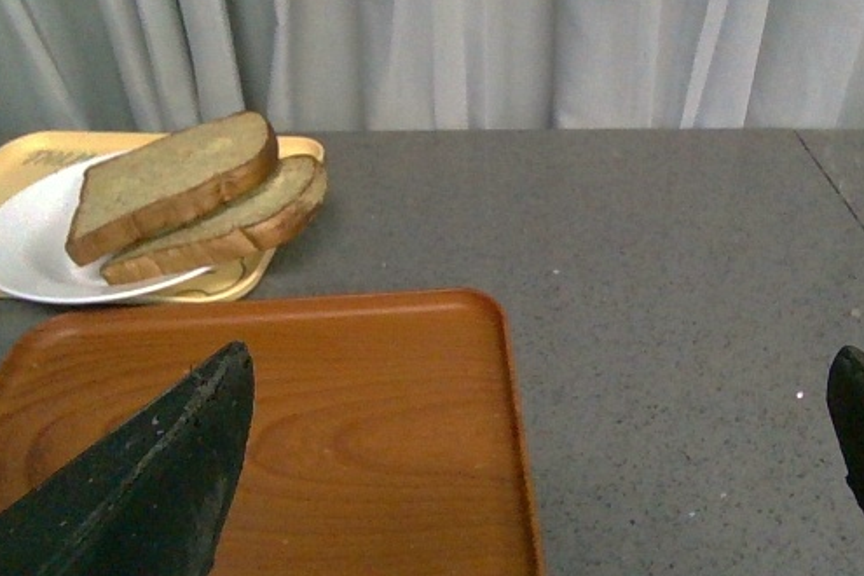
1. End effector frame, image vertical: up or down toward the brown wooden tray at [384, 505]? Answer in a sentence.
In the wrist camera image, pointing straight at the brown wooden tray at [384, 505] requires the gripper to move down.
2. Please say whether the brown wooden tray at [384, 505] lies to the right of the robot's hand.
Nope
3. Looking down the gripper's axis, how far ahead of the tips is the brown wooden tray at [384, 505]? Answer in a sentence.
Counting only the direction the gripper points, the brown wooden tray at [384, 505] is ahead of the jaw tips by 148 millimetres.
